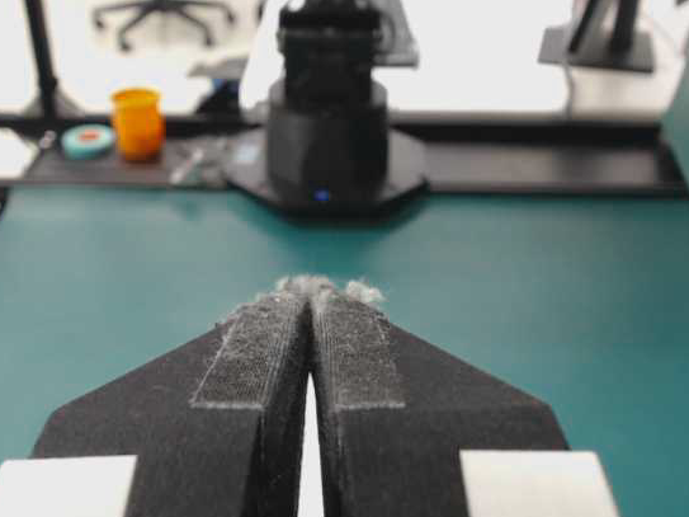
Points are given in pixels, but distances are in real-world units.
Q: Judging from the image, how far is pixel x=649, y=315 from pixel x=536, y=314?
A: 9.0 centimetres.
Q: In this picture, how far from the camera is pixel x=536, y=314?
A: 66.0 centimetres.
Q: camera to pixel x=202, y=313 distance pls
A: 64.8 centimetres.
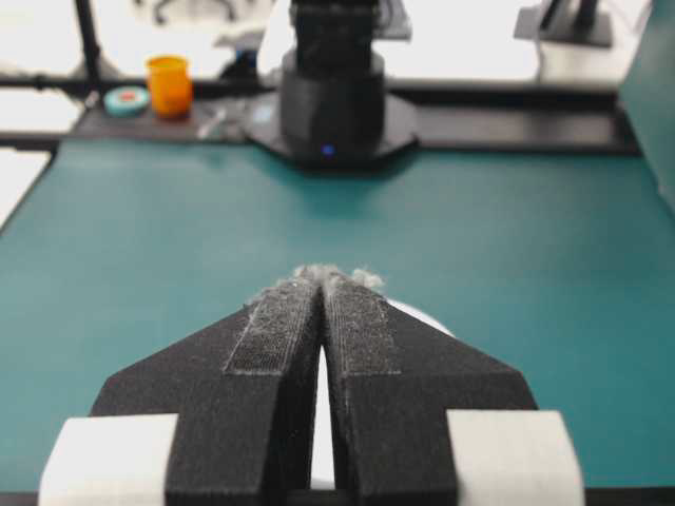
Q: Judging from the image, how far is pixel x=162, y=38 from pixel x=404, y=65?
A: 41.9 centimetres.
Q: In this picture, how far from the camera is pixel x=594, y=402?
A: 49.0 centimetres.
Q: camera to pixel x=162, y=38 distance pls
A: 115.6 centimetres.
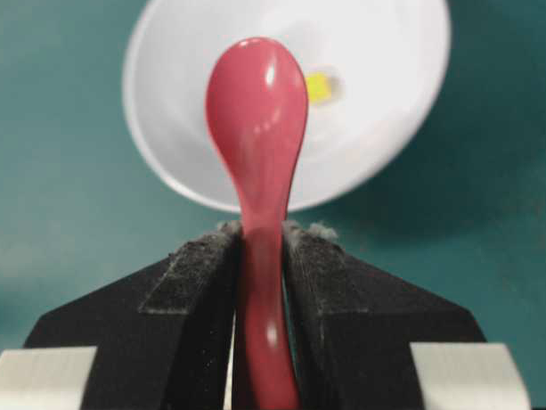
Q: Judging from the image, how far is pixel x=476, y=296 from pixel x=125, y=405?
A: 23.0 centimetres.
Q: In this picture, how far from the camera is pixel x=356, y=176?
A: 24.1 centimetres.
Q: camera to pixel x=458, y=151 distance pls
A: 29.2 centimetres.
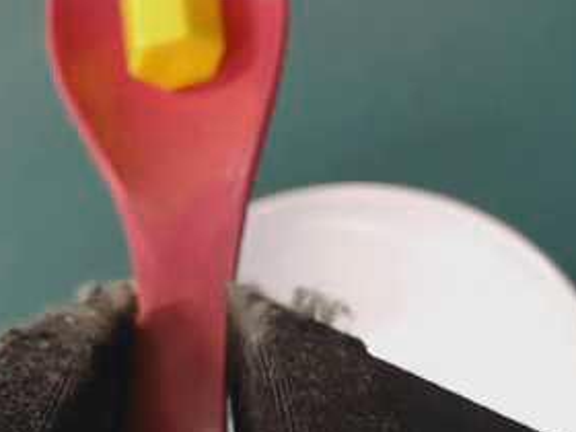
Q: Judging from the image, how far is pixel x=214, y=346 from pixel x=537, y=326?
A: 22.2 centimetres.
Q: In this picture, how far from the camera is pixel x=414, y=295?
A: 40.3 centimetres.
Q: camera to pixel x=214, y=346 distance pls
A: 16.0 centimetres.
